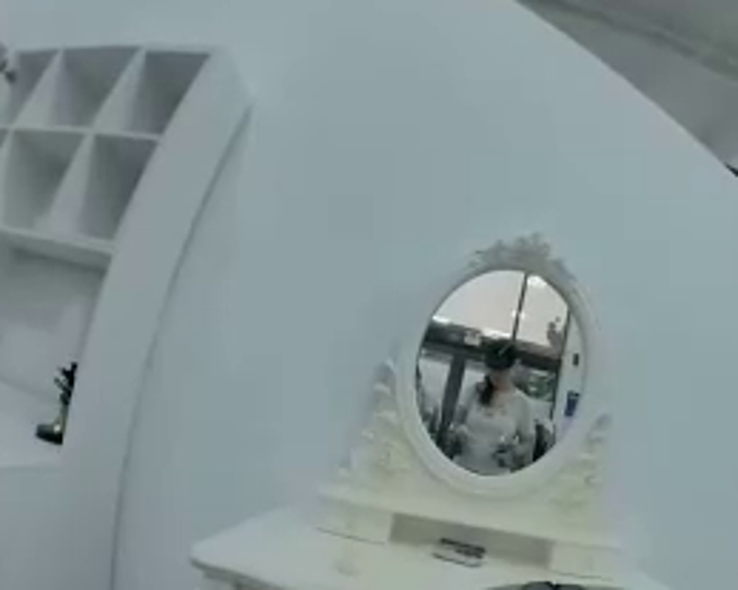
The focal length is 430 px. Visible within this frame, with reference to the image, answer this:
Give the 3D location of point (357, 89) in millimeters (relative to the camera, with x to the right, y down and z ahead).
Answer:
(-66, -666, 1447)

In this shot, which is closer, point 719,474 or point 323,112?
point 719,474

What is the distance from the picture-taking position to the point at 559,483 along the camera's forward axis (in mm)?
941

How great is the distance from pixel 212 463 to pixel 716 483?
4.715 feet

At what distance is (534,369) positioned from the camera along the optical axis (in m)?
1.086

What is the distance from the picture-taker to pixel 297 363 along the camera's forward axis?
120.4cm

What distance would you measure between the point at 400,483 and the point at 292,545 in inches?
12.75

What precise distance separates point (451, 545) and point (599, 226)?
0.992 meters

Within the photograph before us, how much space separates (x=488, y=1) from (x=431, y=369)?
4.628 feet

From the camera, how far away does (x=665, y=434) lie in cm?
94.5

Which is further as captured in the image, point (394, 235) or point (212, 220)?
point (212, 220)

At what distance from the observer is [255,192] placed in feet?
4.552

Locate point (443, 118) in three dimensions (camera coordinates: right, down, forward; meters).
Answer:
(0.204, -0.561, 1.359)

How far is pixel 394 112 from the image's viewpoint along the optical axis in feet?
4.573

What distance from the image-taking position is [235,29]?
64.46 inches

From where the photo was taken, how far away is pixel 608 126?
1.276m

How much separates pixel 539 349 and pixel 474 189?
0.511 meters

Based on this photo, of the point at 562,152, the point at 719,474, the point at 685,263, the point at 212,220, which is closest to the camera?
the point at 719,474

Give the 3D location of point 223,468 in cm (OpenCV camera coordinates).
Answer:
(-41.1, 44.3, 116.3)

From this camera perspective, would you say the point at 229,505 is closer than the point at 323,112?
Yes

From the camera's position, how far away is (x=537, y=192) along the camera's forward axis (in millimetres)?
1230

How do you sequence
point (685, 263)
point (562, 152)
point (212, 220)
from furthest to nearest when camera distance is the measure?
point (212, 220)
point (562, 152)
point (685, 263)

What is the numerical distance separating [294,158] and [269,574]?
1.133m
